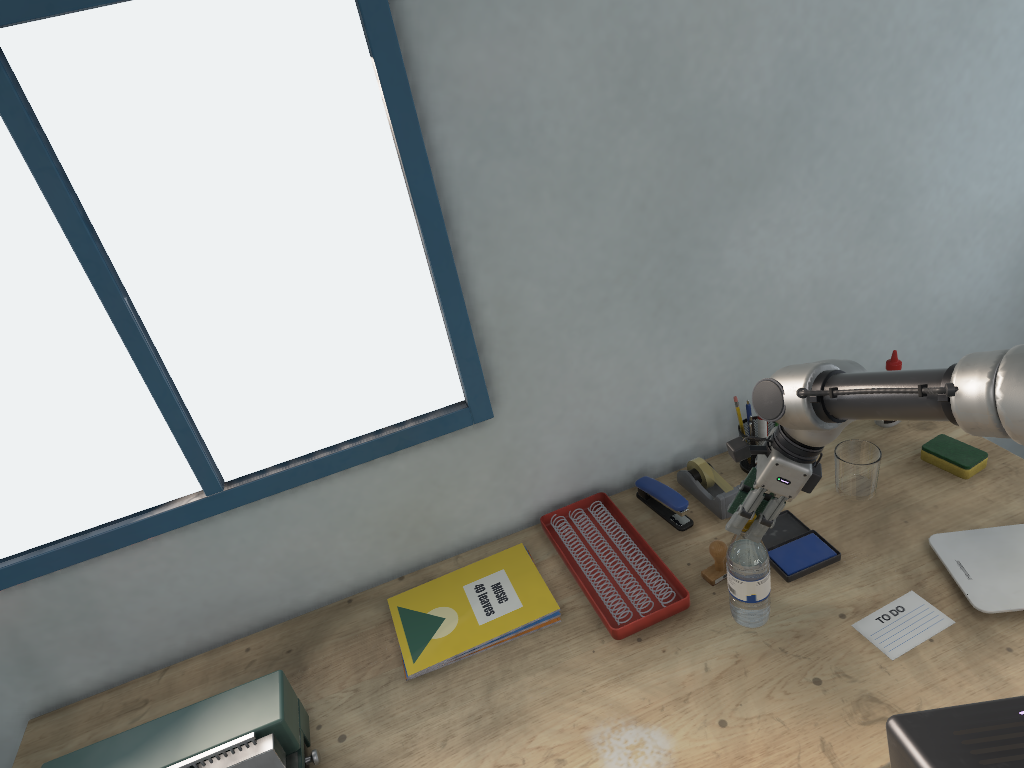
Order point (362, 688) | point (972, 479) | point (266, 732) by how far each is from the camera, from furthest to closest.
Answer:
point (972, 479), point (362, 688), point (266, 732)

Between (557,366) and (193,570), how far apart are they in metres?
0.756

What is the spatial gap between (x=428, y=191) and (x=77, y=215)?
475mm

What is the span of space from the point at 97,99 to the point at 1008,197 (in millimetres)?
1698

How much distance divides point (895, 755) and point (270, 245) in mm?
959

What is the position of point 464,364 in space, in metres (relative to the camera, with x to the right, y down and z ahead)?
(-0.082, -0.034, 1.177)

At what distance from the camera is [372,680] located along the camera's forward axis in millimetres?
1163

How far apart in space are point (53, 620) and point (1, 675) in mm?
143

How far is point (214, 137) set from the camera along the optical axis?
942mm

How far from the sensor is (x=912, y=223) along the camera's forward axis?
140.0 cm

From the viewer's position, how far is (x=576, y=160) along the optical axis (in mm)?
1122

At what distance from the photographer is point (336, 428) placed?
1.184 metres

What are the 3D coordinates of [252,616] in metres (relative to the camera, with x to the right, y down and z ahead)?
(-0.497, 0.446, 1.302)

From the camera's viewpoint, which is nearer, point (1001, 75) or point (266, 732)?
point (266, 732)

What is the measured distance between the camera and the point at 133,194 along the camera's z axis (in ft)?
3.086

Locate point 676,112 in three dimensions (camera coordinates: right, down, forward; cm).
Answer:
(27.6, -45.6, 114.1)

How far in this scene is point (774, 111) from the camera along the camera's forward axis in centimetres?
119.6

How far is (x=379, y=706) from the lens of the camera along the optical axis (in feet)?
3.661

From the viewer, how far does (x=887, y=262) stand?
1423mm

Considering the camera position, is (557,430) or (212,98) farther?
(557,430)

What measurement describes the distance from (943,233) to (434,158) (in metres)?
1.103

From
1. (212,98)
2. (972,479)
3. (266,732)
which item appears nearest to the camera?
(212,98)

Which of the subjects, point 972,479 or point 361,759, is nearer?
point 361,759
